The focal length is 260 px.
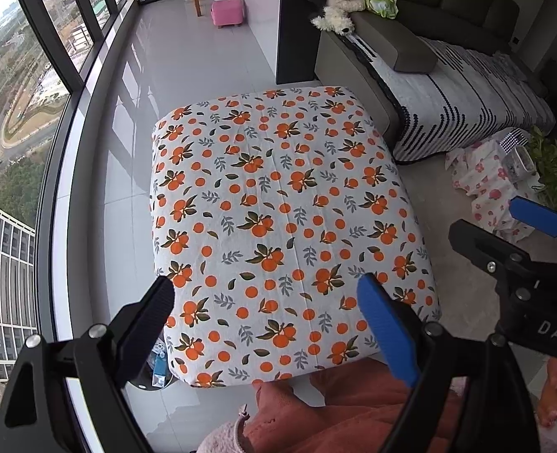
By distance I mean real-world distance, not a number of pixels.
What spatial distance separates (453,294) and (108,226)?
1753mm

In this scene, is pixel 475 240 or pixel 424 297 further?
pixel 424 297

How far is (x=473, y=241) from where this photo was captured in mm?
99

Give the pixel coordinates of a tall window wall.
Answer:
[55, 64]

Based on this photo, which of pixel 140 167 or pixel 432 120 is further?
pixel 140 167

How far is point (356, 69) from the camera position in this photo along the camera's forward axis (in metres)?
0.967

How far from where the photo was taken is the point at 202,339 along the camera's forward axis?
39.8 cm

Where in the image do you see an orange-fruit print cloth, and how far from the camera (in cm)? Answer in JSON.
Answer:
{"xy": [285, 211], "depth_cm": 47.8}

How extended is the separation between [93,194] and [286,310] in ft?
4.238

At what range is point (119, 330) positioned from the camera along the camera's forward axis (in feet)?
0.252

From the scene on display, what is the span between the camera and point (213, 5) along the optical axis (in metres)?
1.536

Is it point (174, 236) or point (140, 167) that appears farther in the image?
point (140, 167)

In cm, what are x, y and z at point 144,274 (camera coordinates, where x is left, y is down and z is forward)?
(59.1, 22.4, 101.6)

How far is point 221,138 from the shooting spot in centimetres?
52.6

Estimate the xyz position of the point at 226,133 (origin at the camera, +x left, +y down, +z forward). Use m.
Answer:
(0.114, -0.204, 0.531)

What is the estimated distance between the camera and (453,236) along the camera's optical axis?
11.1cm

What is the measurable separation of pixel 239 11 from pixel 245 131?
6.314 feet

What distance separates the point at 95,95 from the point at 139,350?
185.2 centimetres

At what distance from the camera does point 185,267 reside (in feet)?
1.439
